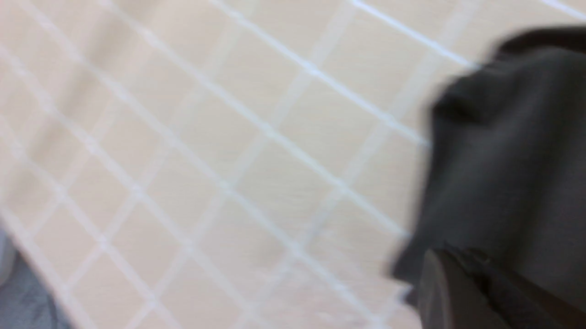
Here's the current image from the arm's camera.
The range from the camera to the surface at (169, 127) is 23.6 centimeters.
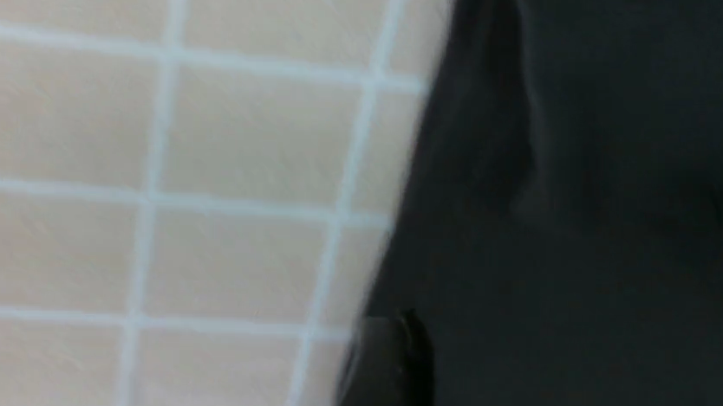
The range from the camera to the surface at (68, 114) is 17.6 centimeters.
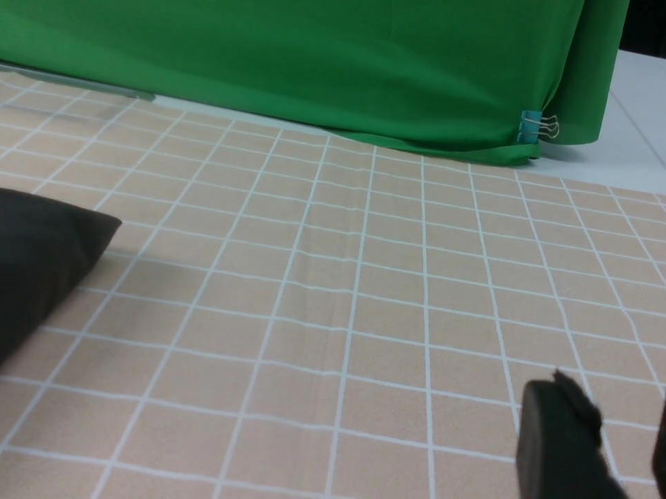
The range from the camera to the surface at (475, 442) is 30.4 centimeters.
